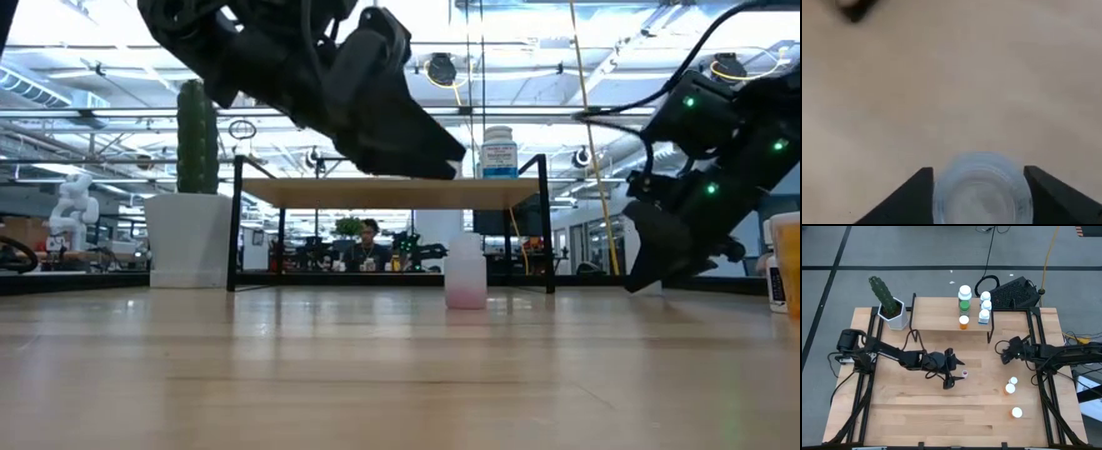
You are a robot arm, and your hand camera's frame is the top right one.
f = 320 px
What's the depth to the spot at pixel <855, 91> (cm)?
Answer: 13.1 centimeters
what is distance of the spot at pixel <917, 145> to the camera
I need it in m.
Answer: 0.119 meters
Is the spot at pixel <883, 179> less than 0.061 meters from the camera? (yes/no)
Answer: No
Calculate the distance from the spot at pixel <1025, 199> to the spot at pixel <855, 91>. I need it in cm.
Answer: 8.0 centimeters
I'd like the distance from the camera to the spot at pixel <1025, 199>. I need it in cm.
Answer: 9.8 centimeters
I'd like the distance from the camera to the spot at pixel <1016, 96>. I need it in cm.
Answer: 12.4 centimeters
